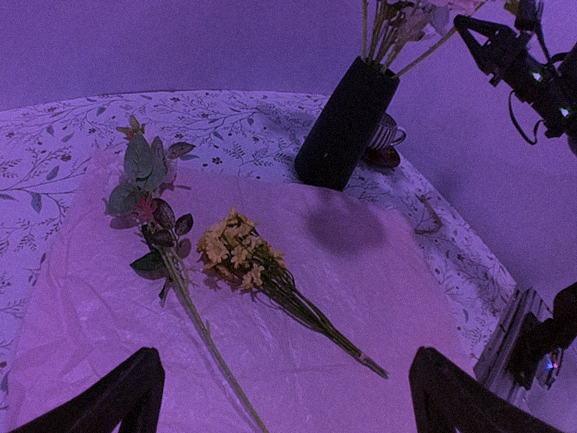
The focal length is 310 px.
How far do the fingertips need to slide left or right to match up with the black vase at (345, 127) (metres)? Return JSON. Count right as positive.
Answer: {"right_m": 0.083}
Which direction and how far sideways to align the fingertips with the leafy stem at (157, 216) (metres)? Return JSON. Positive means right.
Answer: {"right_m": -0.132}
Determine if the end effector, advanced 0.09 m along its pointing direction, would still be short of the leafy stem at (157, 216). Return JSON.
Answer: {"answer": true}
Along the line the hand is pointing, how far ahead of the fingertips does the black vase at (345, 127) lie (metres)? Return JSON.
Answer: {"answer_m": 0.369}
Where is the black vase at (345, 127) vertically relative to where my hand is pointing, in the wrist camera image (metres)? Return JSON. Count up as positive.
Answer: {"up_m": 0.015}
